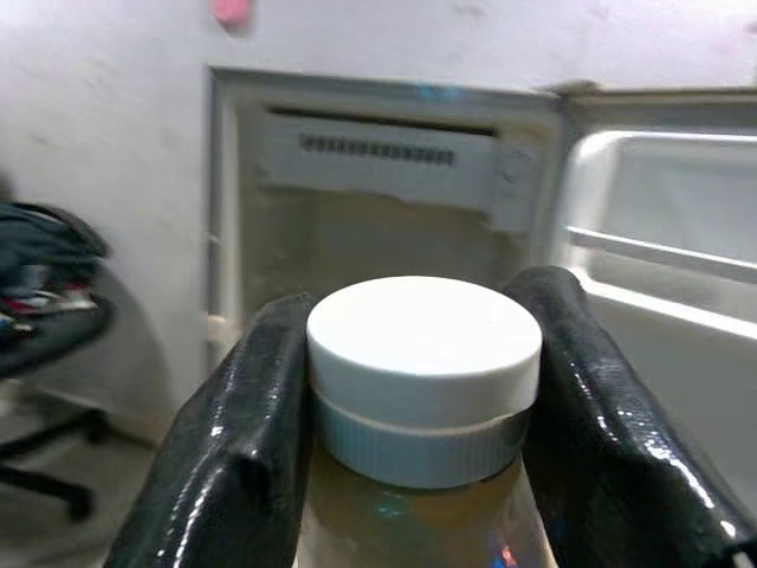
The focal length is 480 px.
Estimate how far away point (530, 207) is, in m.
0.60
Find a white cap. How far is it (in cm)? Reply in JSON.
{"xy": [424, 363], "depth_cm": 6.1}
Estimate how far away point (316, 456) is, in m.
0.07
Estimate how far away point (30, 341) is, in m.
0.92
